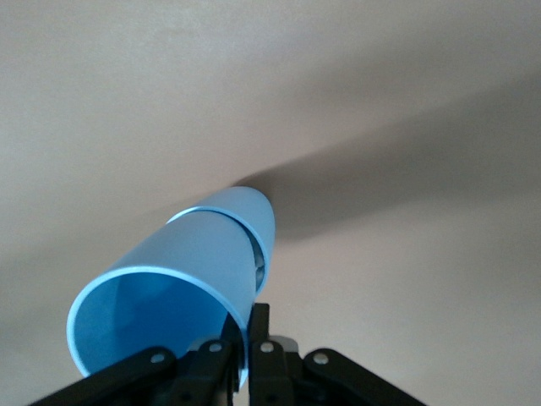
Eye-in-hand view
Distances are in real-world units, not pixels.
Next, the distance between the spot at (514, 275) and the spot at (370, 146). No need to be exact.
About 21 cm
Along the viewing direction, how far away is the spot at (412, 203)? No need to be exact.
About 30 cm
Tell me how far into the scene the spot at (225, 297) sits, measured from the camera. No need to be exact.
About 12 cm
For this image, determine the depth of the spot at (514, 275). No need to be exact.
About 33 cm
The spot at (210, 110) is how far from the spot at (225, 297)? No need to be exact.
About 20 cm
